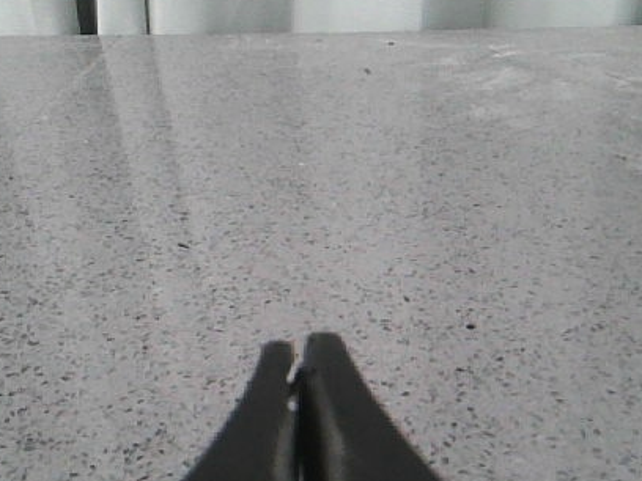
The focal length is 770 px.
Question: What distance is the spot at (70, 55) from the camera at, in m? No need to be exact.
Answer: I'd estimate 0.59 m.

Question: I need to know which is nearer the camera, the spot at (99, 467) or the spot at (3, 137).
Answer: The nearer one is the spot at (99, 467).

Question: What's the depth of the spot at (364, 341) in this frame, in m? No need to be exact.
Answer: It's roughly 0.27 m from the lens.

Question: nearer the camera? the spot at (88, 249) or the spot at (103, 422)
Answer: The spot at (103, 422) is nearer.

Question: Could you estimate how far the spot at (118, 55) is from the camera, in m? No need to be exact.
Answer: Somewhere near 0.59 m.

